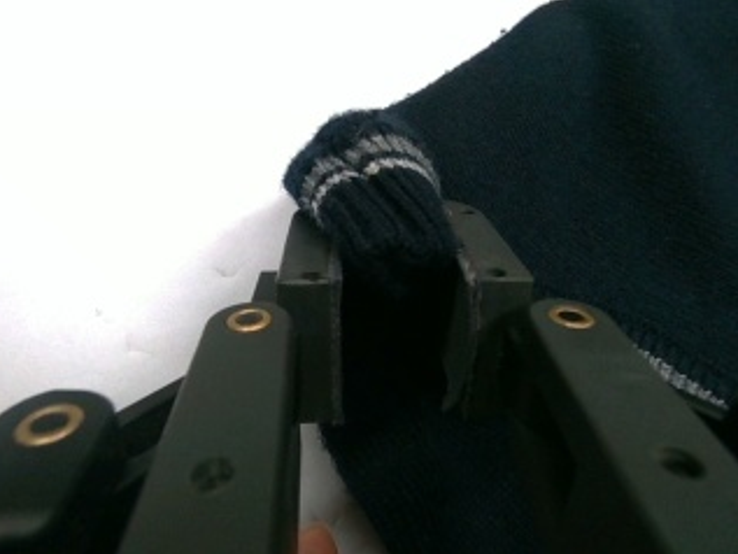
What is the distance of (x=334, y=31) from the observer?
15.7cm

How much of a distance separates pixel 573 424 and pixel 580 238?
2.85 inches

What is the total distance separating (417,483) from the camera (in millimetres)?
94

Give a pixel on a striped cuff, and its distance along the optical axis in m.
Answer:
[369,182], 0.096 m

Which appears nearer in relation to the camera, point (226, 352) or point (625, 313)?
point (226, 352)

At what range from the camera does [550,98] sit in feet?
0.456

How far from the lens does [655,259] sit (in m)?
0.124

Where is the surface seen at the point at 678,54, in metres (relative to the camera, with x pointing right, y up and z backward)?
(0.093, 0.067, -0.153)

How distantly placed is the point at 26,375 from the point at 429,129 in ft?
0.347

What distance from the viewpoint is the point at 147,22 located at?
0.474 feet

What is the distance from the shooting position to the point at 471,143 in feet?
0.433

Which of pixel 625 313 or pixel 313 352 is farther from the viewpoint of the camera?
pixel 625 313

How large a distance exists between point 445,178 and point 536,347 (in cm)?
6.3

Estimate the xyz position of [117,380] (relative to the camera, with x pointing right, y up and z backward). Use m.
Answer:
(-0.048, -0.020, -0.094)

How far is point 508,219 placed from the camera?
12.4cm

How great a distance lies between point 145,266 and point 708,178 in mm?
140

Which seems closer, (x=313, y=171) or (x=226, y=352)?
(x=226, y=352)

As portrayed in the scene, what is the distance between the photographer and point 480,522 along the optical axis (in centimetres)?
9.2
